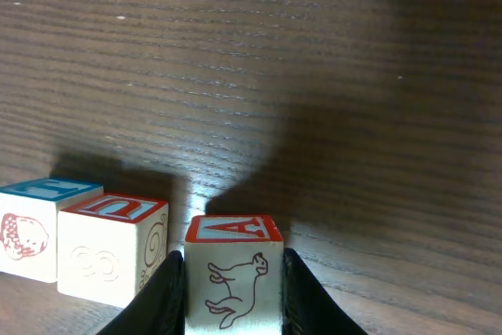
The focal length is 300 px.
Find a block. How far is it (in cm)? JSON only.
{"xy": [24, 204], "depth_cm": 10.4}
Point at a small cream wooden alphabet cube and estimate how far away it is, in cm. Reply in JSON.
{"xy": [112, 227], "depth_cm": 9.9}
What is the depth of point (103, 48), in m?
0.123
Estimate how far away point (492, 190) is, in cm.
10.0
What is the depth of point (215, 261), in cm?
8.5
